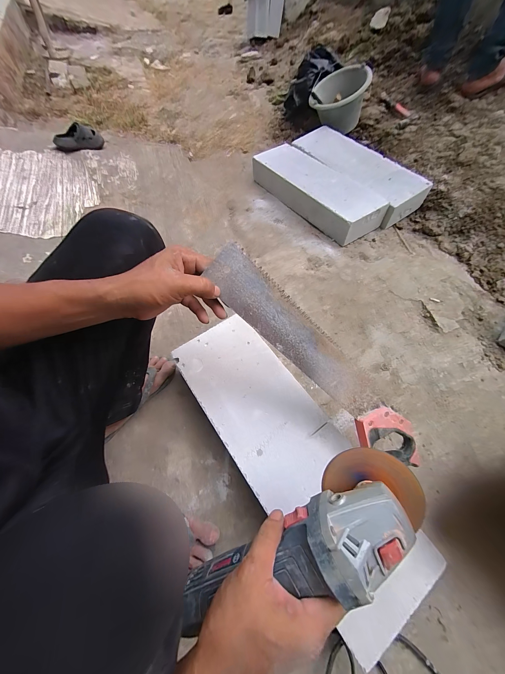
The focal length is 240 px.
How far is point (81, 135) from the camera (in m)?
0.977
